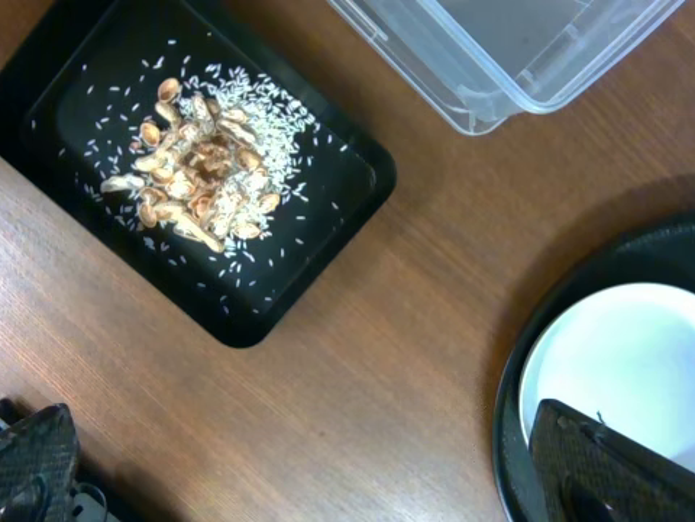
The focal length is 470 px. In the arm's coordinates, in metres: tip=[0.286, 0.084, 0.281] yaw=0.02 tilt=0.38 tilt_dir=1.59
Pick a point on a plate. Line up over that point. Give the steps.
Plate: at (640, 357)
Going straight down, the gripper lands at: (308, 277)
Gap right in the picture ≈ 0.275 m
Gap up in the picture ≈ -0.065 m
Picture right, in the arm's axes = (cos(yaw), sin(yaw)) = (cos(0.02), sin(0.02)) = (1.000, 0.020)
Picture up, in the arm's axes = (-sin(yaw), cos(yaw)) = (-0.020, 1.000)
Move = gap right × picture right + gap up × picture up = 0.275 × (1.000, 0.020) + (-0.065) × (-0.020, 1.000) = (0.276, -0.060) m
Goal = tip + move = (0.286, 0.084) + (0.276, -0.060) = (0.562, 0.024) m
Length of the move = √(0.276² + (-0.060)²) = 0.282 m
Lined up before moving (within 0.02 m)? 0.282 ≥ 0.02, so no
